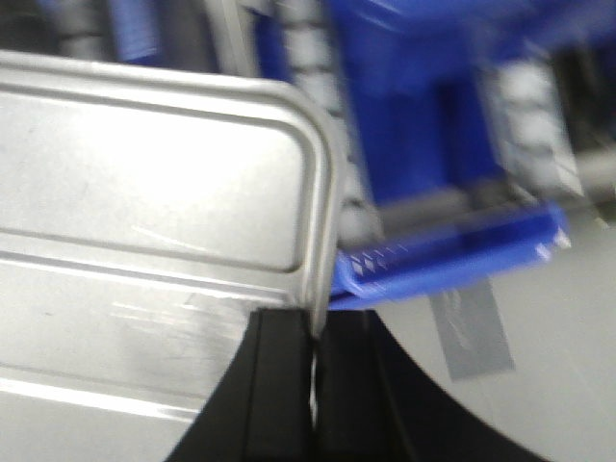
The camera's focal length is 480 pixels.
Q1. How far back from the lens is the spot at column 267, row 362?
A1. 8.9 cm, roughly.

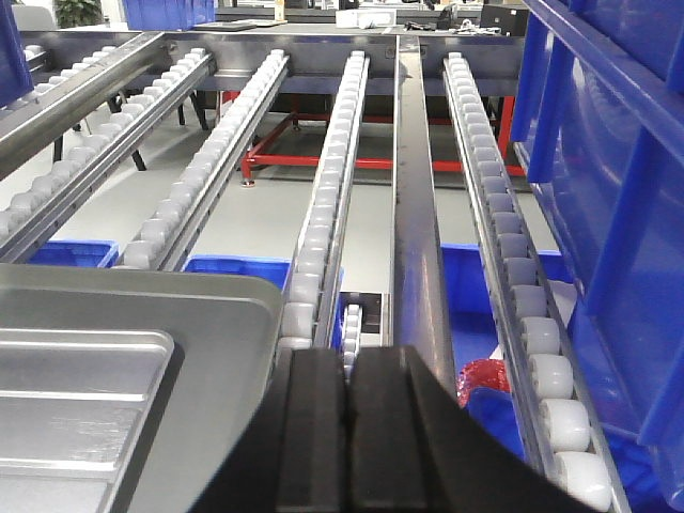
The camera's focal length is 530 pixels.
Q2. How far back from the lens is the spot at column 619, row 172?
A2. 33.1 cm, roughly.

